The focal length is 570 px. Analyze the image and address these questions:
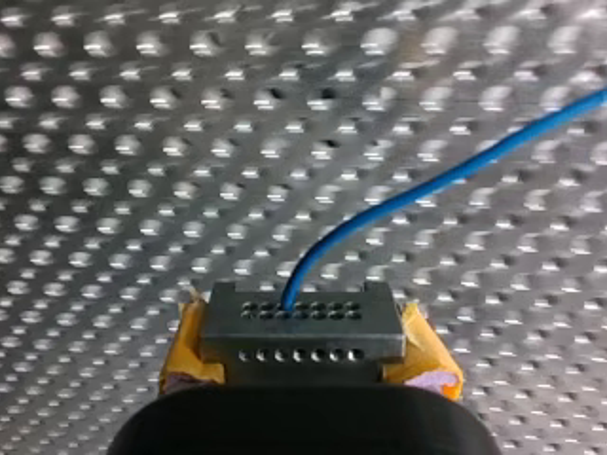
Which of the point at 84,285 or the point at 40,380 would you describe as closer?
the point at 84,285

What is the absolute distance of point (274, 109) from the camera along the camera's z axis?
0.21m

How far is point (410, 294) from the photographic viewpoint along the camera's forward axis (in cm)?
25.6

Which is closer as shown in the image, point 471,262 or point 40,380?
point 471,262

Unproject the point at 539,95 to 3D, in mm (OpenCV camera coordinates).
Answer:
(81, -45, 200)

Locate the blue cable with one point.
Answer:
[456,175]

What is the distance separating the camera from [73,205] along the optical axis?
0.25 metres

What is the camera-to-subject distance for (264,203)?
0.784ft

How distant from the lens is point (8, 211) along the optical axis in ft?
0.85

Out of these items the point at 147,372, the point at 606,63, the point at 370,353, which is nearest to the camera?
the point at 370,353

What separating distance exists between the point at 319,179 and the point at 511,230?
3.12 inches

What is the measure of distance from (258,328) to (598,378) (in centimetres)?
21.8

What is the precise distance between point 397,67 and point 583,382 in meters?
0.18

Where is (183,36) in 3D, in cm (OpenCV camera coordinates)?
(-4.3, -6.8, 20.4)

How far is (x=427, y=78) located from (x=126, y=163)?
0.409ft

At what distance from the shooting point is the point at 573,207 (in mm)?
222

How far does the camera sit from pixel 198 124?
22.1cm

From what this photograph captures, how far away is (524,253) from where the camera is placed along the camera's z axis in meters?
0.23
